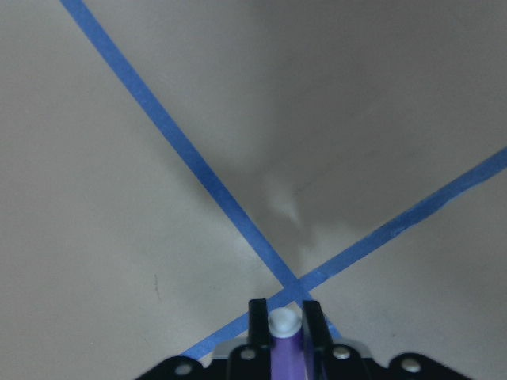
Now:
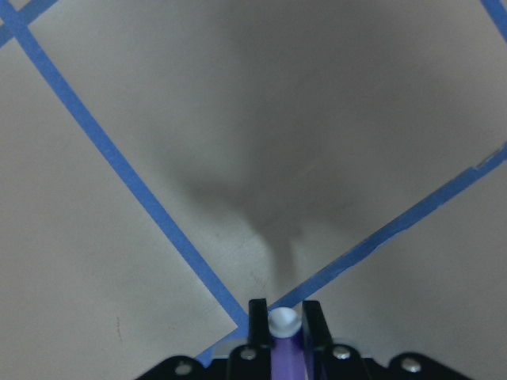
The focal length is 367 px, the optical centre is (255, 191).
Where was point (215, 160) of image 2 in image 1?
[261, 102]
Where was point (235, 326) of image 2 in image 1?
[281, 287]
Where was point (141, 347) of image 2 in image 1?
[180, 307]
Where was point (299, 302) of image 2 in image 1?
[353, 263]
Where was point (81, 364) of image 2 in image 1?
[119, 322]
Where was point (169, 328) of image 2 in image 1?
[210, 288]
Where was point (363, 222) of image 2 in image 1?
[430, 174]
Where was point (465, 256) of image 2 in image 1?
out of view
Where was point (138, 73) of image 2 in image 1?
[172, 0]
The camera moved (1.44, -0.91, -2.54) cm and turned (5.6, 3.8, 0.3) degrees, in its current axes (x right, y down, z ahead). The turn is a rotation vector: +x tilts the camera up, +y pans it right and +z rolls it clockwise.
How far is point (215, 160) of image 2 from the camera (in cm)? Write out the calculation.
Same point in image 1: (261, 102)
Lens distortion: small
Without the rotation = (261, 102) rotated by (-5.6, -3.8, -0.3) degrees = (236, 139)
Disparity in x = 236 - 215 = 21 px
Pixels from centre = 236 - 255 = -19 px
Depth = (focal length · move right - pixels from centre · move ahead) / disparity = (367 · 1.44 - (-19) · (-2.54)) / 21 = (528.48 - 48.26) / 21 = 480.22 / 21 = 22.9 cm
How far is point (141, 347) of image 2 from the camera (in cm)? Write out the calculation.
Same point in image 1: (180, 307)
Lens distortion: small
Without the rotation = (180, 307) rotated by (-5.6, -3.8, -0.3) degrees = (152, 351)
Disparity in x = 152 - 141 = 11 px
Pixels from centre = 152 - 255 = -103 px
Depth = (focal length · move right - pixels from centre · move ahead) / disparity = (367 · 1.44 - (-103) · (-2.54)) / 11 = (528.48 - 261.62) / 11 = 266.86 / 11 = 24.3 cm
